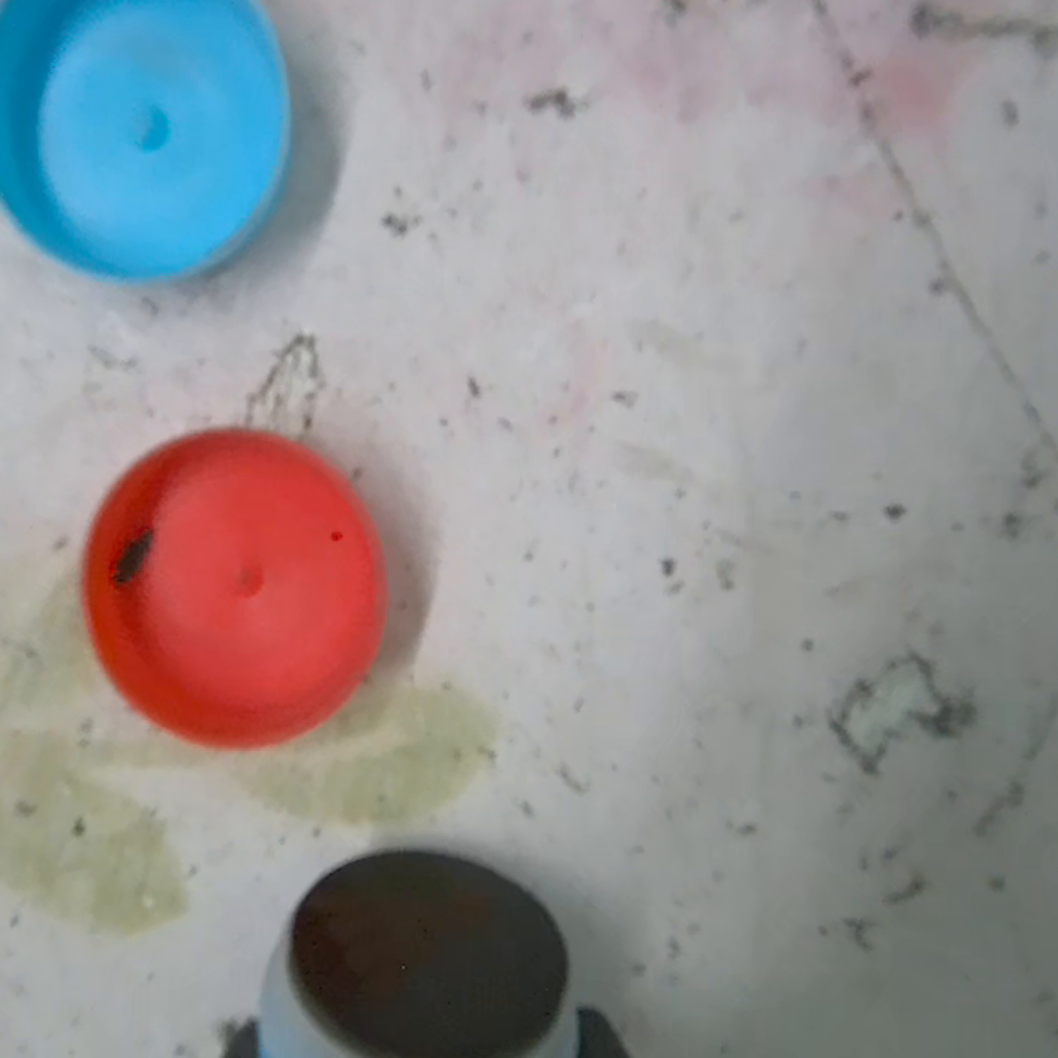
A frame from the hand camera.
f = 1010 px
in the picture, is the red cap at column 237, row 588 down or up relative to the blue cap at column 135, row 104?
Down.
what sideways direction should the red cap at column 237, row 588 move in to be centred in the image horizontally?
Right.
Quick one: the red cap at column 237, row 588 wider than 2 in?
Nope.
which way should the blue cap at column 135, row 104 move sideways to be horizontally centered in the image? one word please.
Right.
